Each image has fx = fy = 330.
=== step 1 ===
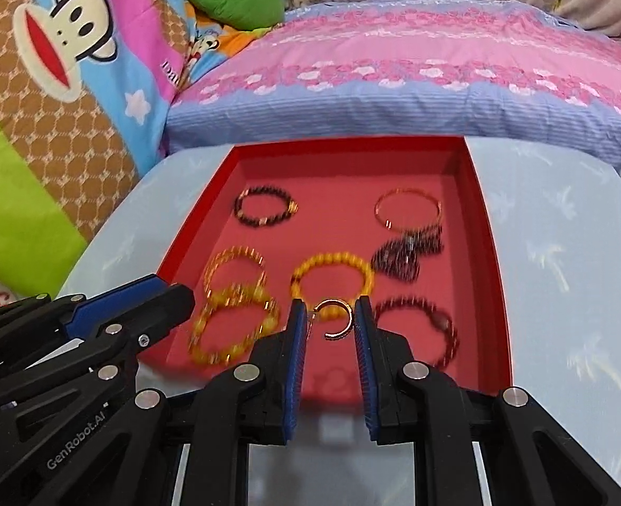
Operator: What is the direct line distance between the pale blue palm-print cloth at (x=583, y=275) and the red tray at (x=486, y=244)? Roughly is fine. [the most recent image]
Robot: 105 millimeters.
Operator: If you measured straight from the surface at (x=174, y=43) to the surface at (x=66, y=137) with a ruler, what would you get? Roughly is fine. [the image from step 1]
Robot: 337 millimeters.
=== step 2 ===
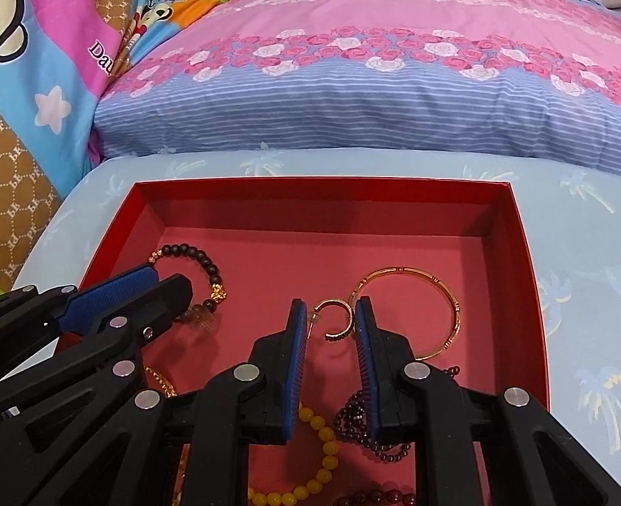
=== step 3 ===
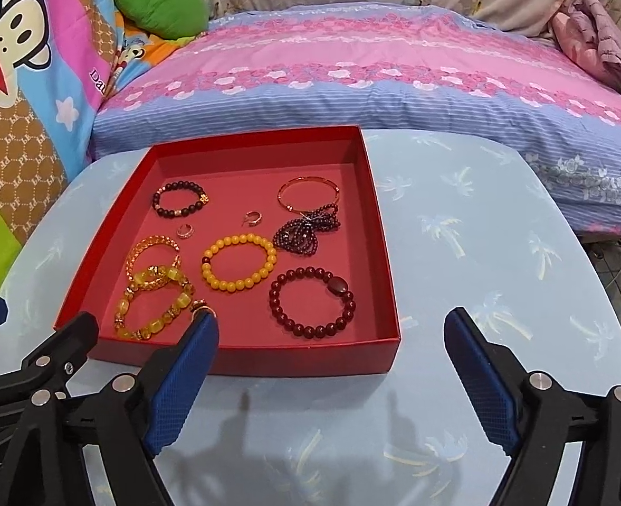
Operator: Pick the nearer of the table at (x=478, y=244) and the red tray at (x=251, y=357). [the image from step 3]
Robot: The red tray.
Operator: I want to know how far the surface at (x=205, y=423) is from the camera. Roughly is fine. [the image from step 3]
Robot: 187 millimeters.
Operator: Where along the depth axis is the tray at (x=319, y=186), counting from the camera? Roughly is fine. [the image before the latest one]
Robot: 176 millimeters.
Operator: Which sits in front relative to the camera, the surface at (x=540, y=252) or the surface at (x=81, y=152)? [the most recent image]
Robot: The surface at (x=540, y=252).
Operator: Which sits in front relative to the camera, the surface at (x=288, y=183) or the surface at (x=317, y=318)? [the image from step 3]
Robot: The surface at (x=317, y=318).
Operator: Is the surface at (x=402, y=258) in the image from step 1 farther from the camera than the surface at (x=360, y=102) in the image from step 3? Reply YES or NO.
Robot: NO.
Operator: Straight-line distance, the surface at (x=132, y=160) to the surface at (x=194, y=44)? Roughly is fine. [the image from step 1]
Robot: 407 millimeters.
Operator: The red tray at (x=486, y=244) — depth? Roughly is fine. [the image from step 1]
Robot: 198 millimeters.
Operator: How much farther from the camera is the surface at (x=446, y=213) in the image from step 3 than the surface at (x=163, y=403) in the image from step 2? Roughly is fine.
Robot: 220 millimeters.
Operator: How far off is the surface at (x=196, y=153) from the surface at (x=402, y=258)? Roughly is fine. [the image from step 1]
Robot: 353 millimeters.
